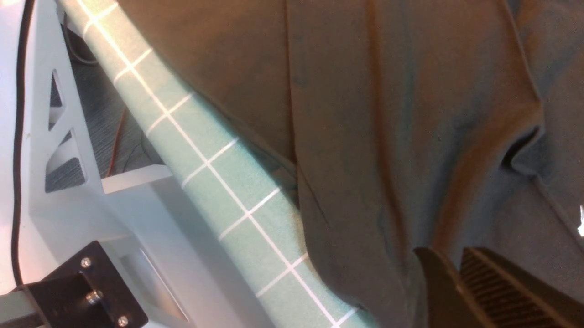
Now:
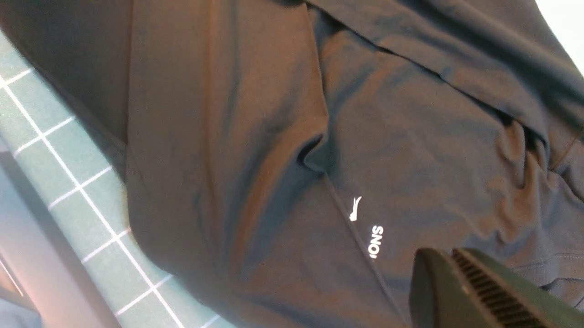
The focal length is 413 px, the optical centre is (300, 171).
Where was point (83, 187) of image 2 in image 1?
[251, 214]
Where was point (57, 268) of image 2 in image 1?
[214, 290]
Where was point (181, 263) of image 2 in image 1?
[369, 298]
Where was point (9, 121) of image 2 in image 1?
[175, 151]
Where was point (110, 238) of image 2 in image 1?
[284, 268]
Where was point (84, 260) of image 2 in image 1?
[258, 294]
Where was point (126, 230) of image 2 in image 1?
[300, 258]
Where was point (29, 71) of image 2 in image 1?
[189, 96]
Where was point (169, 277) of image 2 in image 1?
[352, 311]
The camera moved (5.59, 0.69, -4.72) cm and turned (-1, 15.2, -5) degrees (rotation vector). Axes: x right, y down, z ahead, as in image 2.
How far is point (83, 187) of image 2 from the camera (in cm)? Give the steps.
Match in image 1: (251, 214)
Lens distortion: small
Corrected for the turn = (251, 214) rotated by (1, -15.2, 5) degrees = (130, 200)
Disparity in x = 130 − 83 = 47 px
Pixels from centre = 130 − 300 = -170 px
Depth = (focal length × move right − pixels from centre × move ahead) ÷ disparity = (413 × 5.59 − (-170) × (-4.72)) ÷ 47 = (2308.67 − 802.4) ÷ 47 = 1506.27 ÷ 47 = 32.0 cm
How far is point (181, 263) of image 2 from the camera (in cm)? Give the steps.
Match in image 1: (369, 298)
Lens distortion: small
Corrected for the turn = (369, 298) rotated by (1, -15.2, 5) degrees = (248, 290)
Disparity in x = 248 − 181 = 67 px
Pixels from centre = 248 − 300 = -52 px
Depth = (focal length × move right − pixels from centre × move ahead) ÷ disparity = (413 × 5.59 − (-52) × (-4.72)) ÷ 67 = (2308.67 − 245.44) ÷ 67 = 2063.23 ÷ 67 = 30.8 cm
